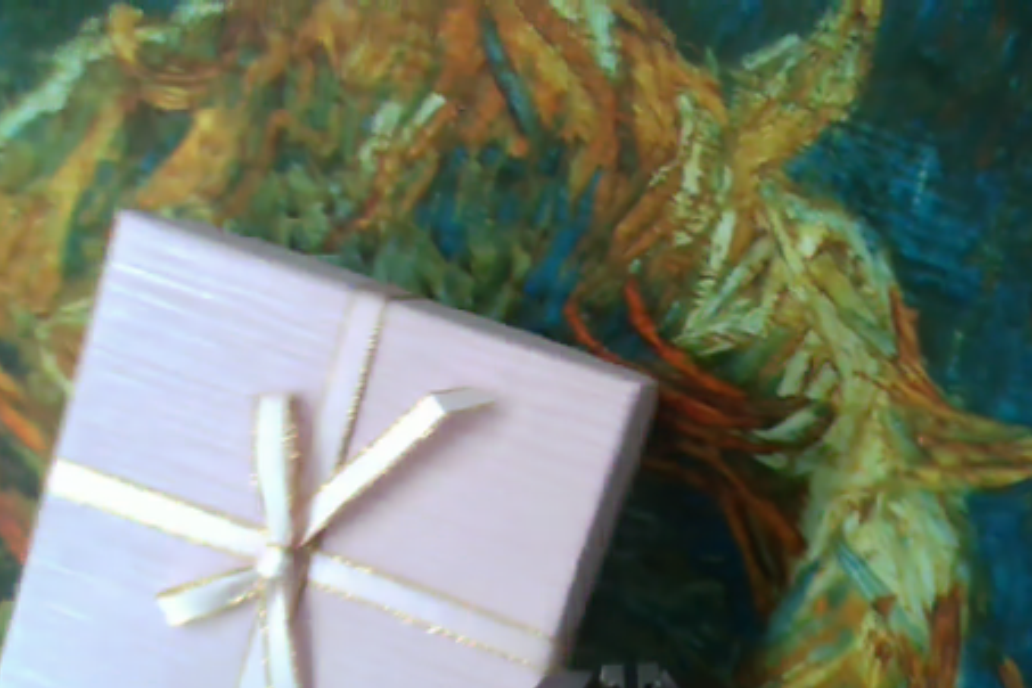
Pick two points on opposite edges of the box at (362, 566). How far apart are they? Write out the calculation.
Actual size ≈ 14.7 cm
Edge pixels: (56, 462), (571, 638)
Size in the image = √((571 - 56)² + (638 - 462)²) = 544 px
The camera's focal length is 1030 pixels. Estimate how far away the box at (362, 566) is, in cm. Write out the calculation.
Depth = focal length · actual size / size in the image = 1030 · 14.7 / 544 = 27.8 cm
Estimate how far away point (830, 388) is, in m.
0.332
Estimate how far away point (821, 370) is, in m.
0.332
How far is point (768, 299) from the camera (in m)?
0.331
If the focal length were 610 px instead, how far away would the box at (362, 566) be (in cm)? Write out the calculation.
Depth = focal length · actual size / size in the image = 610 · 14.7 / 544 = 16.5 cm
